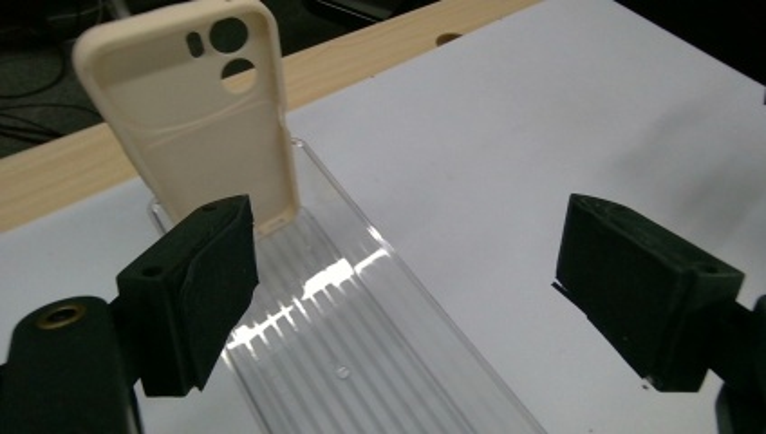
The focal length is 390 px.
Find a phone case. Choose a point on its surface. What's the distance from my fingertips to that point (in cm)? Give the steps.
Where the fingertips would meet: at (417, 224), depth ≈ 11.2 cm
Phone case: at (192, 109), depth ≈ 18.9 cm
Forward = object depth - fingertip depth = 18.9 - 11.2 = 7.7 cm
Right of the fingertips ≈ -10.2 cm
Down from the fingertips ≈ -5.4 cm
Distance = √(forward² + right² + down²) = √(7.7² + (-10.2)² + (-5.4)²) = 13.9 cm
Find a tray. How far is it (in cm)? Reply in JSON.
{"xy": [362, 306], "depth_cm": 27.3}
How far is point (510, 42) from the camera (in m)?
0.465
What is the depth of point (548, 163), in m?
0.367
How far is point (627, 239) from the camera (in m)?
0.078
